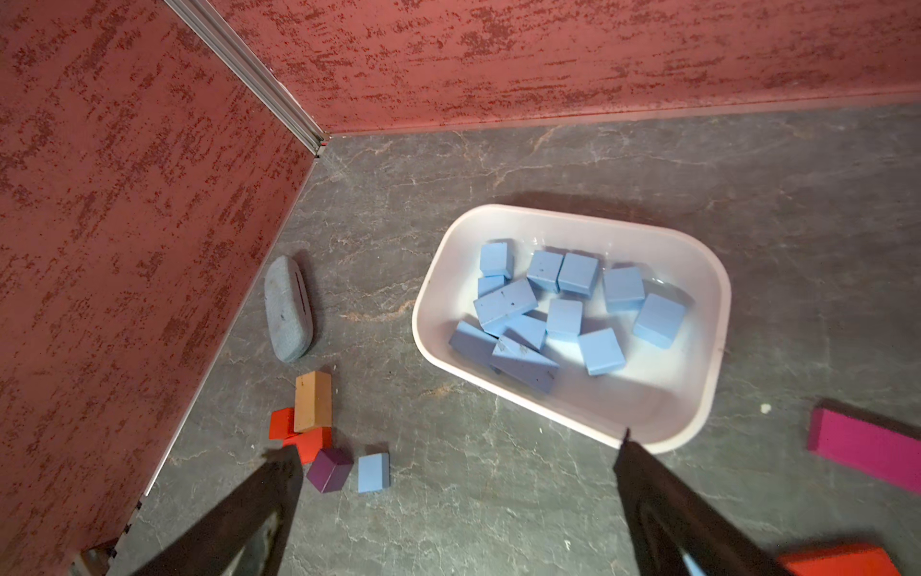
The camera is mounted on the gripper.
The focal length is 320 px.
Please say which is closer to the gripper's fingertips: the pale lilac-blue block at (577,277) or the plain wooden block at (314,385).
pale lilac-blue block

As seen in the frame, on which horizontal side of the blue block at (602,356) are the fingertips?
left

Say left or right: where is the gripper relative to the white tub at (657,397) in the picture?
left

